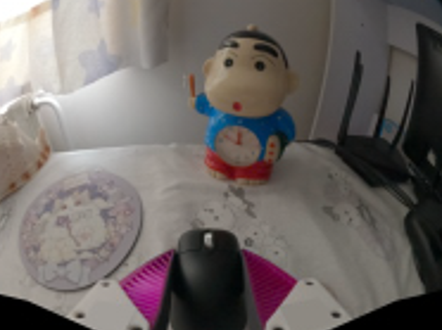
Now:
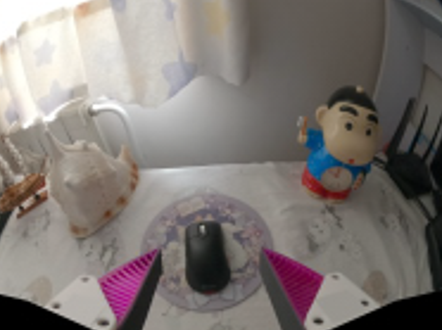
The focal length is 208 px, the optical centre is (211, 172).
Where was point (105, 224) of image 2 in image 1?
[9, 195]
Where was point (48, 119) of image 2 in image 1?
[1, 112]
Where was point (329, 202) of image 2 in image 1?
[237, 183]
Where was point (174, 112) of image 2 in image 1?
[104, 108]
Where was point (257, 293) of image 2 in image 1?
hidden
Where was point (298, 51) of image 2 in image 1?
[226, 36]
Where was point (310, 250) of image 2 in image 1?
hidden
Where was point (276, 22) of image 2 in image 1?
[202, 9]
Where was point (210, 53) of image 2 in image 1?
[131, 43]
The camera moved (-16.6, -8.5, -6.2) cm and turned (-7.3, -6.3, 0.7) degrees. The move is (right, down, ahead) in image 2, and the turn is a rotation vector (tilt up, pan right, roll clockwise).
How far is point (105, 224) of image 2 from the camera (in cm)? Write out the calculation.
Match in image 1: (9, 195)
Lens distortion: too large to triangulate
Depth by eye: about 36.5 cm
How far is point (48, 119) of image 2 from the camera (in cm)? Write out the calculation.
Match in image 1: (1, 112)
Lens distortion: too large to triangulate
Depth by eye: about 50.3 cm
